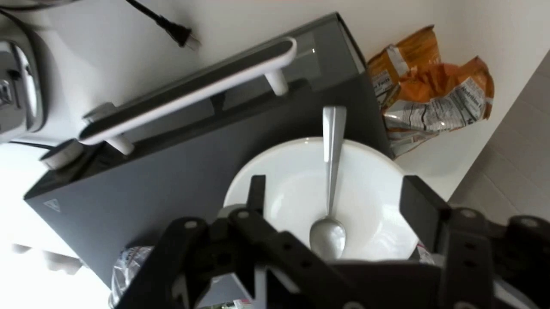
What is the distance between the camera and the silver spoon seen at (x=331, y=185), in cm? roughly 25.3 centimeters
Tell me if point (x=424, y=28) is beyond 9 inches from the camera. yep
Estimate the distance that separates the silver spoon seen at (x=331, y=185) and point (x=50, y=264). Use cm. roughly 70.0 centimeters
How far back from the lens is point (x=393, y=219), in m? roughly 0.258 meters
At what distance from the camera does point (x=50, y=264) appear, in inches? roughly 26.3 inches
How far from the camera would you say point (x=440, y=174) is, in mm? roughly 503 millimeters
